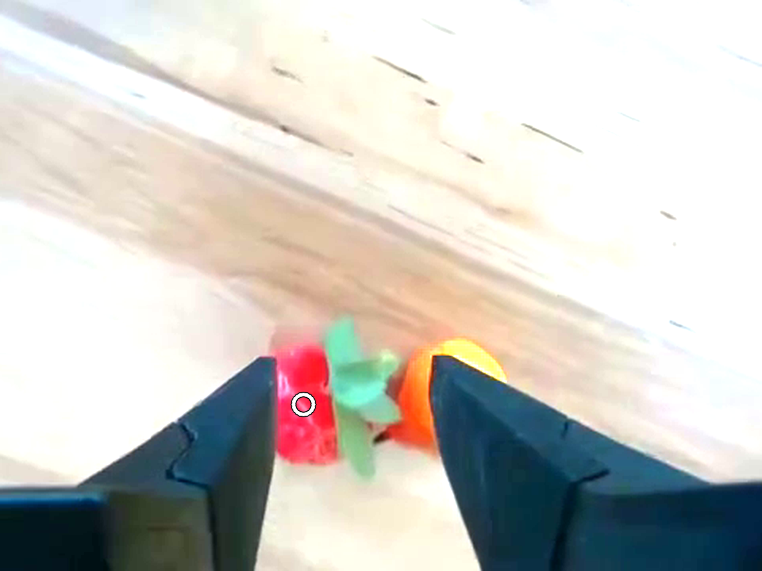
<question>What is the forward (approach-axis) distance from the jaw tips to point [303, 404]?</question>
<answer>About 1.7 centimetres</answer>
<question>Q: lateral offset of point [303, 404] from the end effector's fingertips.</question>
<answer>Left: 1.3 centimetres</answer>
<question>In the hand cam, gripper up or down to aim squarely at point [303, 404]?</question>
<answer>Down</answer>
